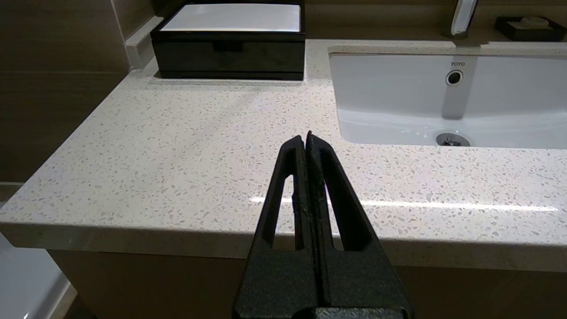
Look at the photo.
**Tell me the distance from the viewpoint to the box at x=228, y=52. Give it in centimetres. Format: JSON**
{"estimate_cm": 47.0}

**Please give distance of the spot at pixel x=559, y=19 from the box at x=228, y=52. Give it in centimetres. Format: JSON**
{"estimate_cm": 66.1}

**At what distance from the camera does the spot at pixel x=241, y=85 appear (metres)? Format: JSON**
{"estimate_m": 0.481}

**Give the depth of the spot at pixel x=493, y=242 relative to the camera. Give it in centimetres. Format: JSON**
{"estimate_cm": 27.1}

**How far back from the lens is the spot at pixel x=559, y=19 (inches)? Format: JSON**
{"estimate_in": 26.1}

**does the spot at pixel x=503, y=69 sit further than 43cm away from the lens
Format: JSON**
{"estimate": true}

